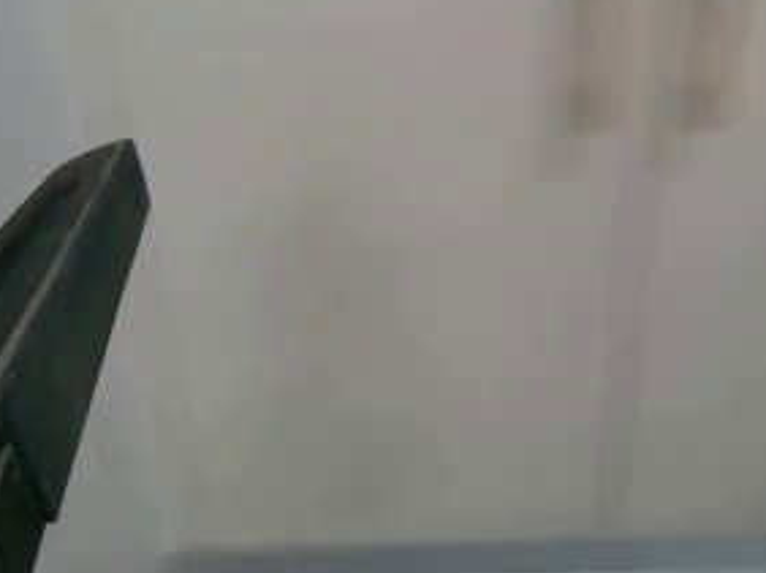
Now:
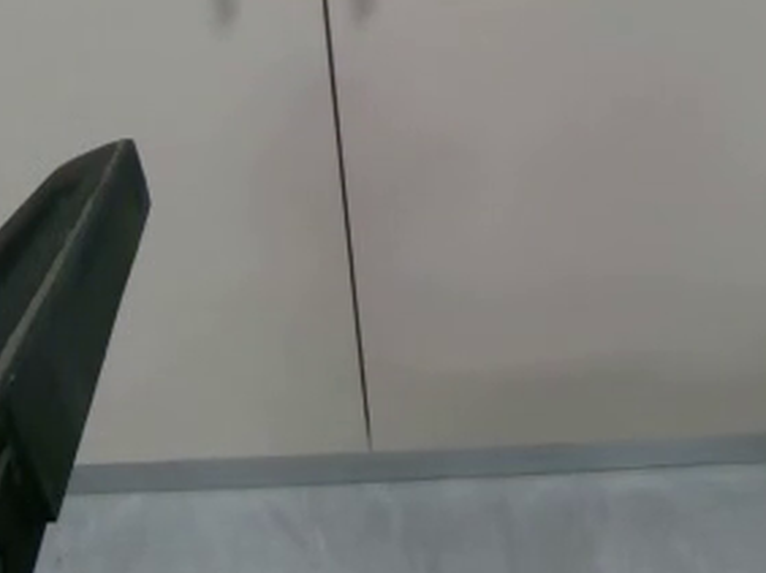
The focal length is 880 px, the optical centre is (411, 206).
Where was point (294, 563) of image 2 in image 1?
out of view
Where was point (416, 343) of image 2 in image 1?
[657, 437]
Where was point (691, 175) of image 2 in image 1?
out of view
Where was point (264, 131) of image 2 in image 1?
[571, 259]
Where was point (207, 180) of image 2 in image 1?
[518, 297]
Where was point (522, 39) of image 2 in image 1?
out of view
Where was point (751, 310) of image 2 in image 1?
out of view
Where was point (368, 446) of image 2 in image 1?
[599, 531]
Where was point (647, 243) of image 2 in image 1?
out of view
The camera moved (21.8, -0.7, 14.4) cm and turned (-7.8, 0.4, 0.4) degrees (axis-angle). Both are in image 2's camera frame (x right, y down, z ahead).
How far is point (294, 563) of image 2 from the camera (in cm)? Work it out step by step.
Match in image 1: out of view, so can't triangulate
Depth ≈ 76.5 cm
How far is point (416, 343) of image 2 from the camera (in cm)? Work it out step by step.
Match in image 1: (657, 437)
Lens distortion: small
Corrected for the turn = (657, 437) rotated by (7.8, -0.4, -0.4) degrees = (645, 311)
Disparity in x = 645 − 416 = 229 px
Pixels from centre = 645 − 411 = 234 px
Depth = (focal length × move right − pixels from centre × move ahead) ÷ disparity = (880 × 21.8 − 234 × 14.4) ÷ 229 = (19184 − 3369.6) ÷ 229 = 15814.4 ÷ 229 = 69.1 cm
